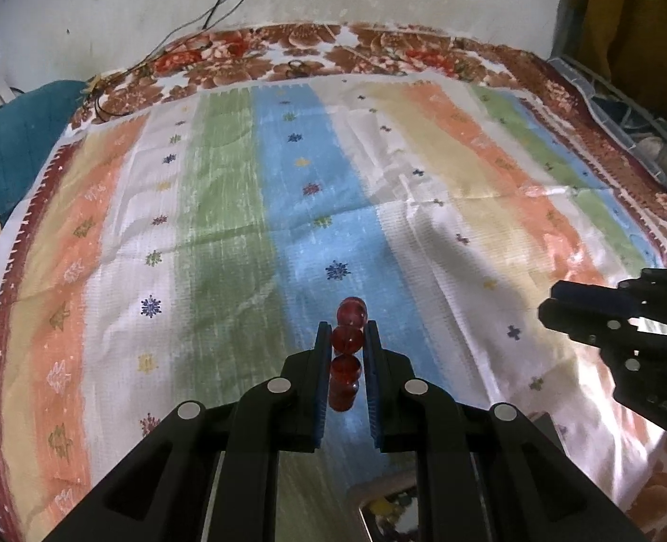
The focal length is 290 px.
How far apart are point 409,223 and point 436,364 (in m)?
0.155

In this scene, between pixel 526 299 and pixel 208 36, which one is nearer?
pixel 526 299

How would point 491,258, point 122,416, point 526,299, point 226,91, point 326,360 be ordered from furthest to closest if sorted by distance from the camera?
point 226,91 → point 491,258 → point 526,299 → point 122,416 → point 326,360

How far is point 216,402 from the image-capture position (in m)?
0.200

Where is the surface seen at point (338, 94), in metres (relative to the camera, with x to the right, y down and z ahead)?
(0.006, -0.335, 0.484)

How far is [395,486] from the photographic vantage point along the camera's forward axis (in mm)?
159

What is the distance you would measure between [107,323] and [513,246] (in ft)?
1.500

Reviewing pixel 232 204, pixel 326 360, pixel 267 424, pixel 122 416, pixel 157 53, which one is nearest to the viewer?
pixel 267 424

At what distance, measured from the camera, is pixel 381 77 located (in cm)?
56.3

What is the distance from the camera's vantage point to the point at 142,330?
0.228 meters

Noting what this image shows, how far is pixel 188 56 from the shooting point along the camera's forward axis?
0.561 meters

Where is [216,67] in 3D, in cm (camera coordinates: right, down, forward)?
(-29.5, -49.3, 54.6)

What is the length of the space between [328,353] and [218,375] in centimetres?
15.6

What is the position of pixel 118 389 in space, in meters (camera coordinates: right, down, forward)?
(-0.192, 0.106, 0.192)

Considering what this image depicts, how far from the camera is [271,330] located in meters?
0.242

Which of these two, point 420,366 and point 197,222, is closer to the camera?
point 420,366

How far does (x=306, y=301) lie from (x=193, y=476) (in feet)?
0.691

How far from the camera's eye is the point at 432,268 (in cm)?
28.1

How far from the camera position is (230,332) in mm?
238

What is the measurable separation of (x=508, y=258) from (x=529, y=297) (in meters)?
0.053

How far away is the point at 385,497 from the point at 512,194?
1.323ft

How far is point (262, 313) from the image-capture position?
251 millimetres

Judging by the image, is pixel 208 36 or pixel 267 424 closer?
pixel 267 424
